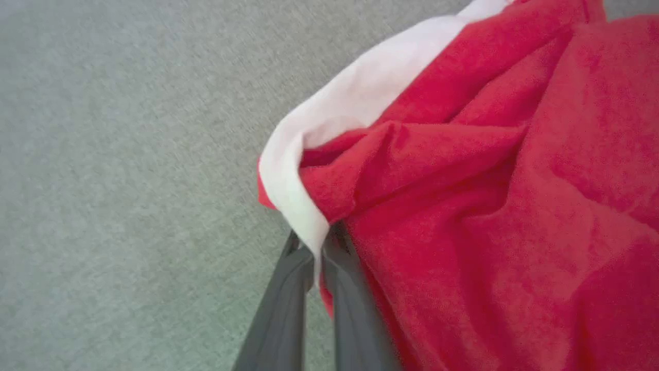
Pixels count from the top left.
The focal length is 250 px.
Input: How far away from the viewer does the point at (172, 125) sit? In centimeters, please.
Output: 11.2 centimeters
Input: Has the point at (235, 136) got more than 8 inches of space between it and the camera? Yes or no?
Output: no
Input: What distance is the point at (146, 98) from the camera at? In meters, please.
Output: 0.114 meters
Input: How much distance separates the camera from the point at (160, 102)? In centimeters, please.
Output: 11.4 centimeters
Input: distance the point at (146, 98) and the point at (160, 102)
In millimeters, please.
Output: 8 millimeters
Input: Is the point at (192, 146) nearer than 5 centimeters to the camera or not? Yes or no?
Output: no
